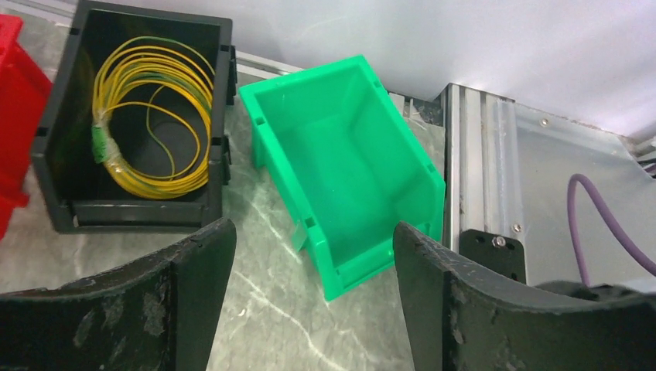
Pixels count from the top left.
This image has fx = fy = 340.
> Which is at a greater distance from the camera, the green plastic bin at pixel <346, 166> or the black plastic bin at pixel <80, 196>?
green plastic bin
